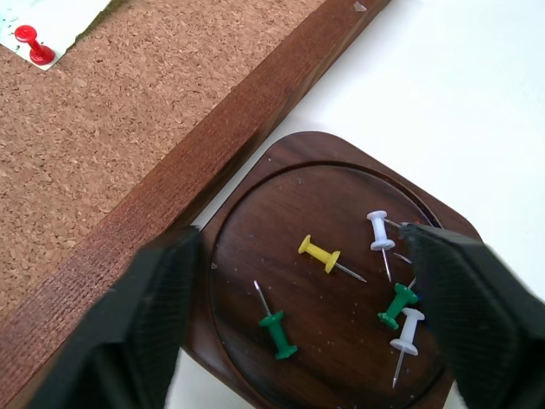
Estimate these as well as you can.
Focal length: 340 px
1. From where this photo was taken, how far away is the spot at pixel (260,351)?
10.3 cm.
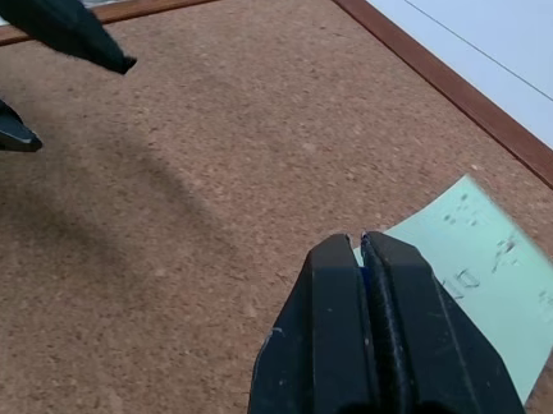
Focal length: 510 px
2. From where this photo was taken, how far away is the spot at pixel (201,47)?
27.6 cm.
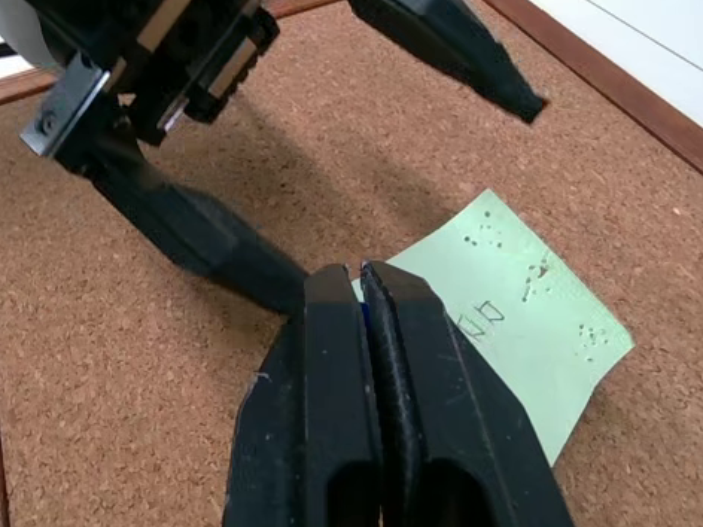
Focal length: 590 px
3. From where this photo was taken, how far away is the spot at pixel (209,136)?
24.1 cm.
